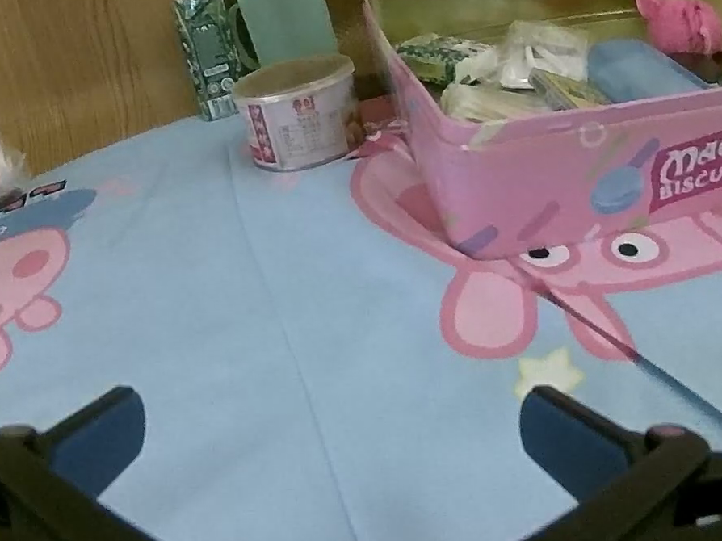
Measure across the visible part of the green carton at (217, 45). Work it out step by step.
Actual size ~ 4.7 cm
Edges: (184, 54), (236, 40)
Size in pixels = sqrt((236 - 184)**2 + (54 - 40)**2) = 54 px
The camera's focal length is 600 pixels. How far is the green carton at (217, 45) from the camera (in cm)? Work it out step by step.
Distance from the camera = focal length * actual size / size in pixels = 600 * 4.7 / 54 = 52.2 cm
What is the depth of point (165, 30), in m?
0.539
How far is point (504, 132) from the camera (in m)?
0.233
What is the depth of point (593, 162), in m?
0.240
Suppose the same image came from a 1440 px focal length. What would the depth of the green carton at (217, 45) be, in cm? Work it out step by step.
Distance from the camera = focal length * actual size / size in pixels = 1440 * 4.7 / 54 = 125.3 cm
